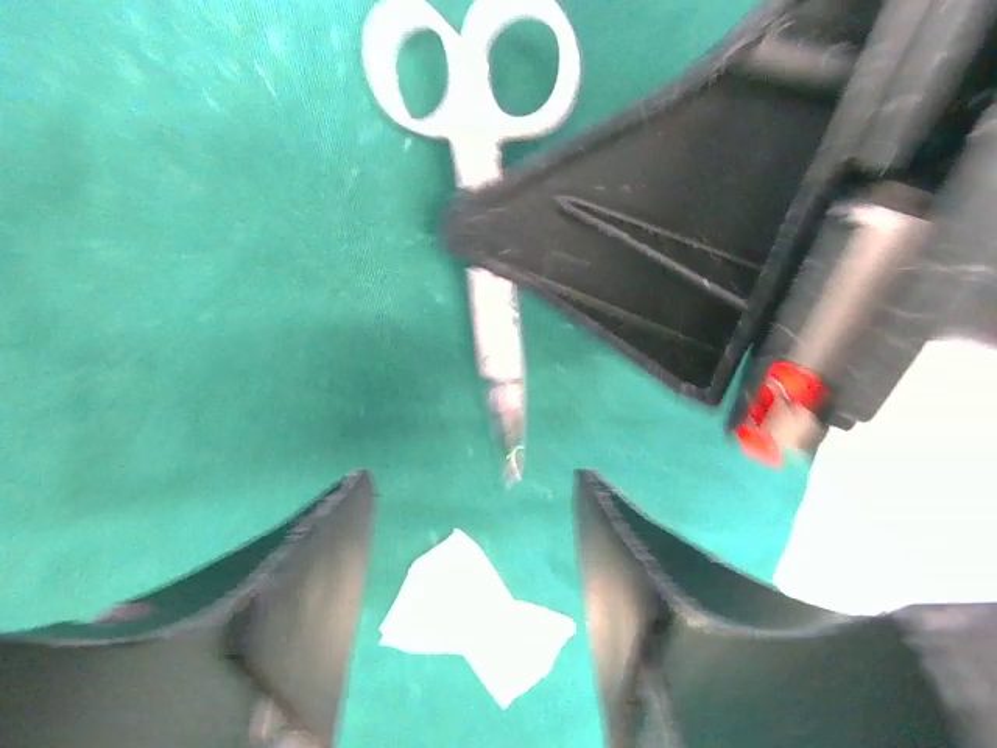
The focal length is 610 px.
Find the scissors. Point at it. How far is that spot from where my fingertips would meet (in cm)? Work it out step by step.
Where the fingertips would meet: at (475, 479), depth ≈ 14.8 cm
Scissors: at (469, 117), depth ≈ 15.7 cm
Ahead = object depth − fingertip depth = 15.7 − 14.8 = 0.9 cm
Right of the fingertips ≈ -0.2 cm
Down from the fingertips ≈ -9.2 cm
Total distance = √(ahead² + right² + down²) = √(0.9² + (-0.2)² + (-9.2)²) = 9.2 cm
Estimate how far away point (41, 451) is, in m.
0.148
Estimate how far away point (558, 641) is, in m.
0.229
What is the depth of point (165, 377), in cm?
15.3
